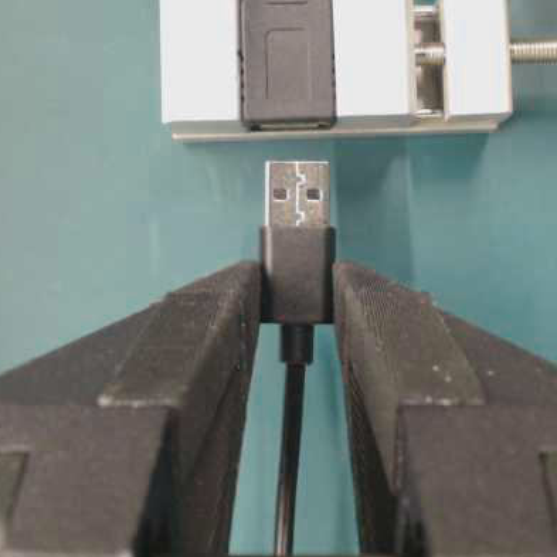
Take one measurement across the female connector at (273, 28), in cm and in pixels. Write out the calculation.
Actual size ≈ 1.5 cm
Edges: (240, 29), (332, 27)
Size in the image = √((332 − 240)² + (29 − 27)²) = 92 px
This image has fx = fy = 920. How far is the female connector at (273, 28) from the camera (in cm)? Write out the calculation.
Distance = focal length × actual size ÷ size in the image = 920 × 1.5 ÷ 92 = 15.0 cm
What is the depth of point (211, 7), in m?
0.154
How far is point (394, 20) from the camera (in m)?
0.156
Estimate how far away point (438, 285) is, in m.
0.188
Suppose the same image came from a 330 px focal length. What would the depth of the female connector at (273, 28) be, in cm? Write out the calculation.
Distance = focal length × actual size ÷ size in the image = 330 × 1.5 ÷ 92 = 5.4 cm
